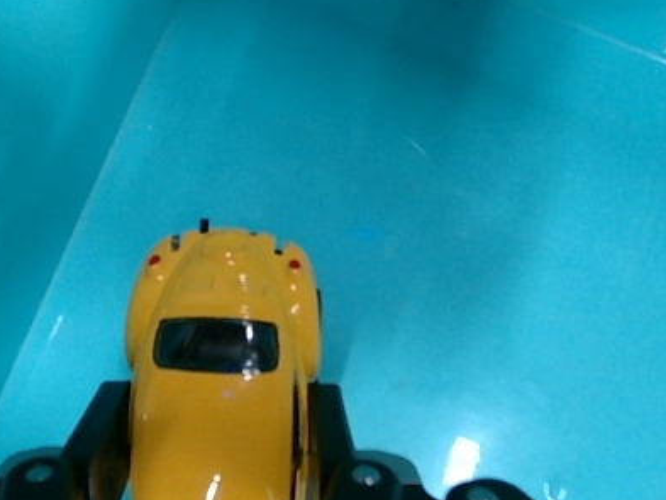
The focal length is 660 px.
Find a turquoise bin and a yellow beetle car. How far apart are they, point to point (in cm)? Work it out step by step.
Turquoise bin: at (460, 34), depth ≈ 17.7 cm
Yellow beetle car: at (222, 316), depth ≈ 13.8 cm
Difference across the image ≈ 9.2 cm
Depth difference = 17.7 - 13.8 = 3.9 cm
Total distance = sqrt(difference across the image^2 + depth difference^2) = sqrt(9.2^2 + 3.9^2) = 10.0 cm
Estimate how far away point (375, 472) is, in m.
0.12
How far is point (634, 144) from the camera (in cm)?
16.8
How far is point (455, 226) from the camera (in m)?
0.17
